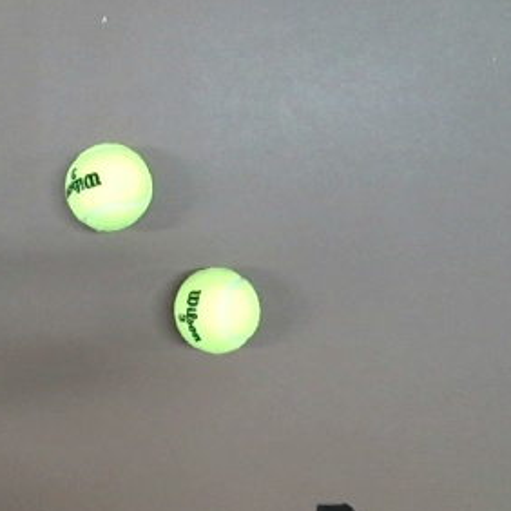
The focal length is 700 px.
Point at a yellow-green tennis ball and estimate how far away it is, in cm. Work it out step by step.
Position in the image: (218, 307)
Edge pixels: (174, 310), (260, 310)
Apparent size = 260 - 174 = 86 px
Actual size ≈ 6.6 cm
Depth = focal length · actual size / apparent size = 700 · 6.6 / 86 = 53.7 cm
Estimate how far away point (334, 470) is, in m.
0.62
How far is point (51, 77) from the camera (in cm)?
57.4
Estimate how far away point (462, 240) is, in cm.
58.2
